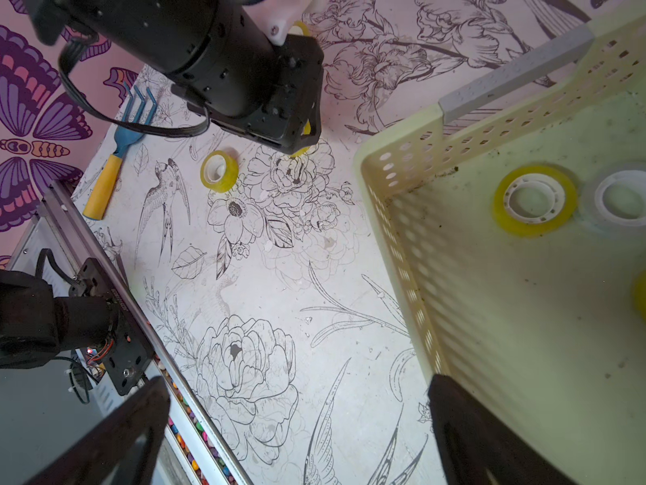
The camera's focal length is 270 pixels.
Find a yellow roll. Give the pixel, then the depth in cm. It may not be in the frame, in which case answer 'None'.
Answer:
(531, 229), 22.1 cm
